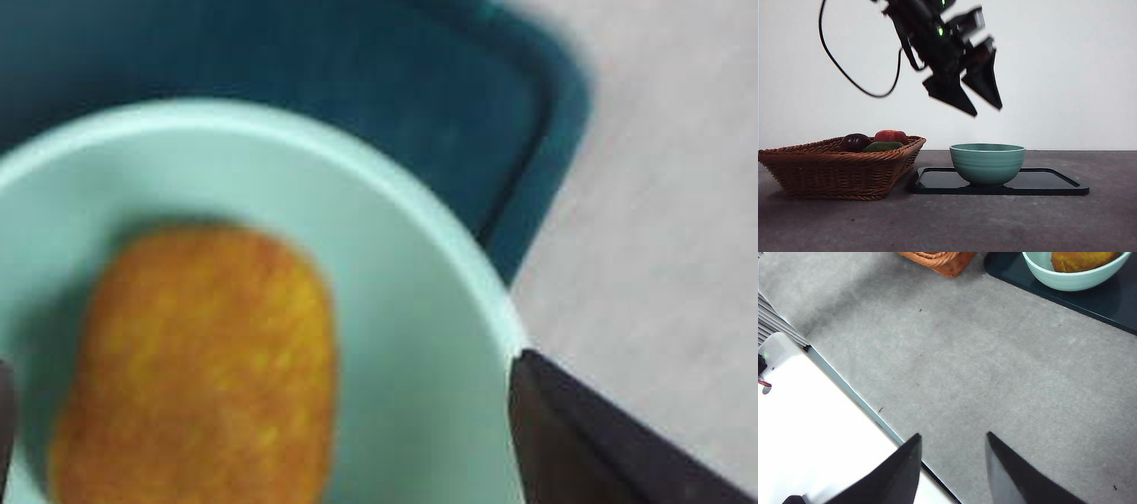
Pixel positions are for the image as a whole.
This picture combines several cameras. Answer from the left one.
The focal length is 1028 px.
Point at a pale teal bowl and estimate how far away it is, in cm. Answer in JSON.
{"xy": [432, 341], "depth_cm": 21.1}
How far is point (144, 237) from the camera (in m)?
0.223
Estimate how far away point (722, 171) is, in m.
0.283
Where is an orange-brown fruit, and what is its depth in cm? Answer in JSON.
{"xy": [198, 407], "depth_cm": 19.0}
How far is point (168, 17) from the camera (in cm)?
27.4
